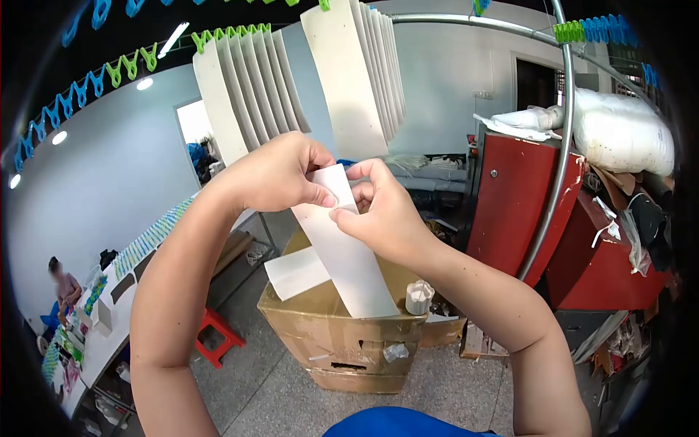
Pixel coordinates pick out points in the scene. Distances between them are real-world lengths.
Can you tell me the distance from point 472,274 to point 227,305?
6.584ft

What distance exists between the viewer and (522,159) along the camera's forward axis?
0.617m

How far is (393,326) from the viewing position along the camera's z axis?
551 millimetres

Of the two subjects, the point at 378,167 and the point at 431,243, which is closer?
the point at 431,243

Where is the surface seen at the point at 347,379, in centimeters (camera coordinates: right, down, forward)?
(-0.6, 75.0, 86.5)

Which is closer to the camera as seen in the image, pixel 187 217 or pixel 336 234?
pixel 187 217

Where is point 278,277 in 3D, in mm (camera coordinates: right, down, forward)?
(-198, 159, 596)

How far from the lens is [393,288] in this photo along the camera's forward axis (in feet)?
1.856

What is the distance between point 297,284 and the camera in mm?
613

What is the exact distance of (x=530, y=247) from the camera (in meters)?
0.745

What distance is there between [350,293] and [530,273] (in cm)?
94.0

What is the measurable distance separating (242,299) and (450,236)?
74.89 inches

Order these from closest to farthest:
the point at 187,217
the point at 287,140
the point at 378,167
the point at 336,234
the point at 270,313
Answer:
1. the point at 187,217
2. the point at 287,140
3. the point at 378,167
4. the point at 336,234
5. the point at 270,313

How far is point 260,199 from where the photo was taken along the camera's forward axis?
19.5 centimetres

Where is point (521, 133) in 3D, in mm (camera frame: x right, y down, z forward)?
(651, -328, 601)

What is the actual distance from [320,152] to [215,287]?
82.95 inches

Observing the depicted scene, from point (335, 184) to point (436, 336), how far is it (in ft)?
4.315

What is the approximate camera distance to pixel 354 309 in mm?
388

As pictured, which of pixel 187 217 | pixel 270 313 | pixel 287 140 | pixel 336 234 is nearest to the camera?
pixel 187 217

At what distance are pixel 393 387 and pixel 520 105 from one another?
3.272 m

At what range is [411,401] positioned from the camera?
963mm

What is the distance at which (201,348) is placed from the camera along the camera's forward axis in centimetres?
128.5
